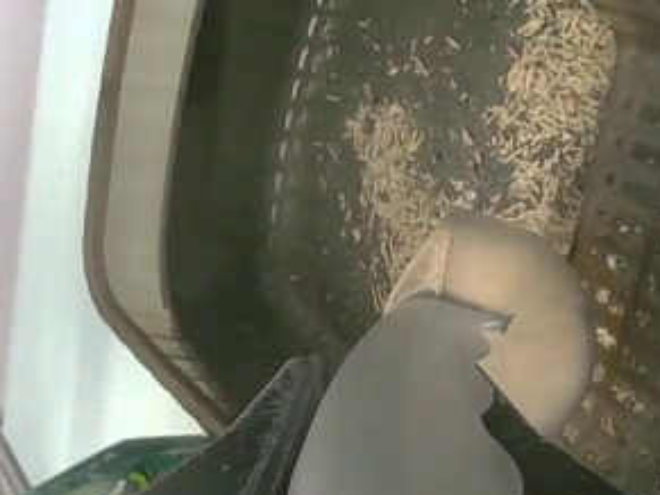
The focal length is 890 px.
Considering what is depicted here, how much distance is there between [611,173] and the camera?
0.24 metres

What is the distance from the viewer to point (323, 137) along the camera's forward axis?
0.48m

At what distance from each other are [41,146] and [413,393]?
0.84m

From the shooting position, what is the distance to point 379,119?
1.431 ft

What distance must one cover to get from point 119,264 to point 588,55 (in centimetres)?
25.1

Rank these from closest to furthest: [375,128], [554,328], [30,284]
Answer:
1. [554,328]
2. [375,128]
3. [30,284]

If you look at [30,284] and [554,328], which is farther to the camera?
[30,284]

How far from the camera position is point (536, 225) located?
34.6 cm

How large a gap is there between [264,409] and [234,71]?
38.1cm

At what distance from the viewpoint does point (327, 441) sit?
10.5 centimetres

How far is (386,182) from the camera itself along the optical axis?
42.9 centimetres

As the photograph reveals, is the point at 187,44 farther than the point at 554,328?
Yes

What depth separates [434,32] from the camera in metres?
0.40

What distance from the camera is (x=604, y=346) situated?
0.775 ft

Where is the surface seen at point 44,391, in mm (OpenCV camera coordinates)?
(-281, 143, 891)

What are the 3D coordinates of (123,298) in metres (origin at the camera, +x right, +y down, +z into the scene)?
(-0.101, 0.025, 0.443)

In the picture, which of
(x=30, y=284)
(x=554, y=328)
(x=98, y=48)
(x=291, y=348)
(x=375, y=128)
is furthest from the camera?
(x=30, y=284)

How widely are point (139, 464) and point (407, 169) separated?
20.2cm

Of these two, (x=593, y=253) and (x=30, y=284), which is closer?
(x=593, y=253)

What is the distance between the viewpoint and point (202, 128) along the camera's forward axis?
48.3 cm

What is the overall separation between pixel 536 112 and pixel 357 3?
0.465 ft

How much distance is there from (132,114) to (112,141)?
17 mm

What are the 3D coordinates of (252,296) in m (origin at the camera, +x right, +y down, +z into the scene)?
(-0.043, 0.028, 0.507)
